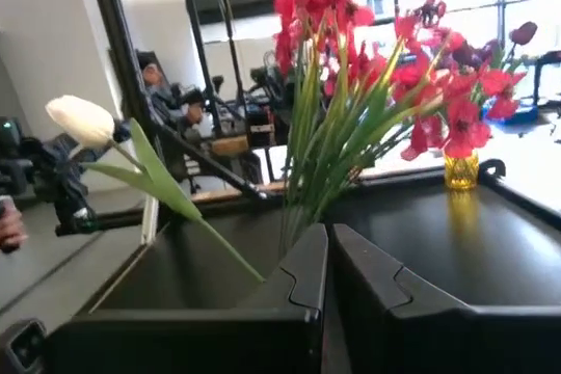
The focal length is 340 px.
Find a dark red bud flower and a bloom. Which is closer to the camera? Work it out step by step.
Dark red bud flower: pixel (523, 34), depth ≈ 57.6 cm
Bloom: pixel (83, 118), depth ≈ 26.3 cm
Depths: 26.3 < 57.6
Closer to the camera: bloom
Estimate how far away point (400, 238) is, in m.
0.560
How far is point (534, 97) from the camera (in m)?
4.241
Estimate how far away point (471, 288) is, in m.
0.416
